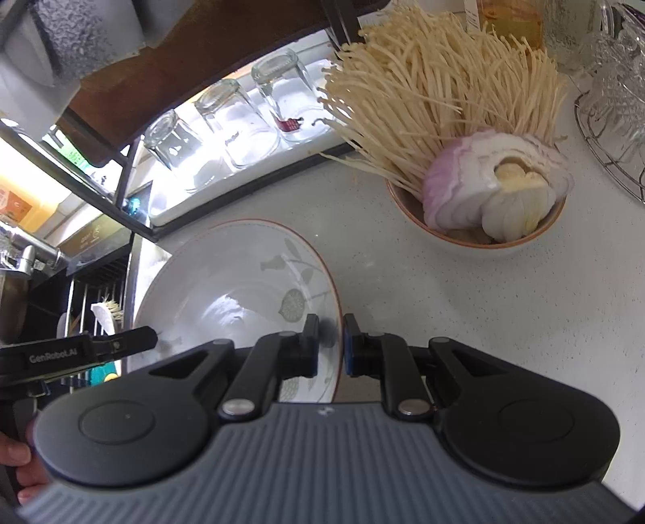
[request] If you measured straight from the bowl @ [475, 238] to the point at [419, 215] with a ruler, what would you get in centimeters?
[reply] 3.4 cm
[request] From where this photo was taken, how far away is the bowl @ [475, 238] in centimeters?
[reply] 14.4 cm
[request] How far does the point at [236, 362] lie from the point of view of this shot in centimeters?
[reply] 8.5 cm
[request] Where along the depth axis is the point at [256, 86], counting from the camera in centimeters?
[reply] 25.0 cm
